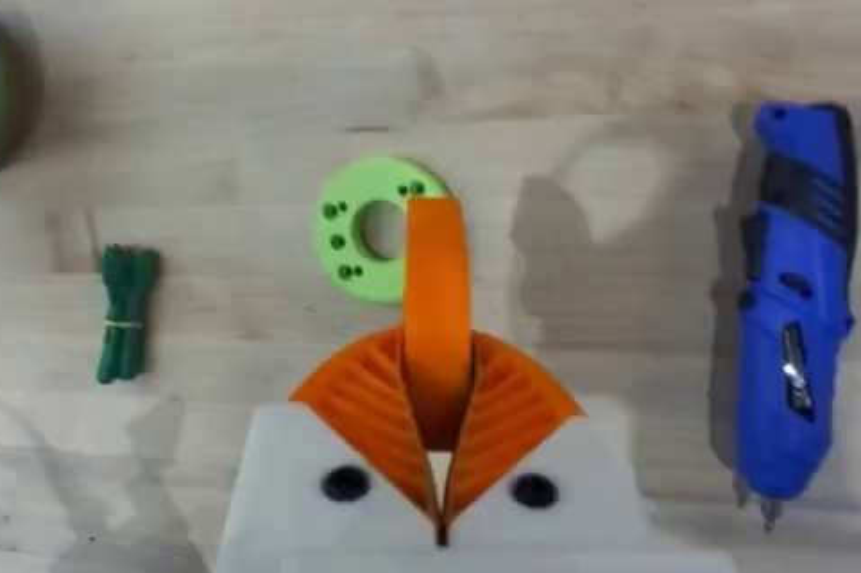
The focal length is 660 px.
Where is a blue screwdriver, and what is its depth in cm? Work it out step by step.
Position in the image: (801, 226)
Edges: (792, 499), (803, 105)
Apparent size = √((803 − 792)² + (499 − 105)²) = 394 px
Actual size ≈ 20.3 cm
Distance = focal length × actual size / apparent size = 660 × 20.3 / 394 = 34.0 cm
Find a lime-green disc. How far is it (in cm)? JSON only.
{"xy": [391, 179], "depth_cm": 39.5}
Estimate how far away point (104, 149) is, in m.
0.463
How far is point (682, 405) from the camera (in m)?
0.391
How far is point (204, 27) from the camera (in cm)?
43.2
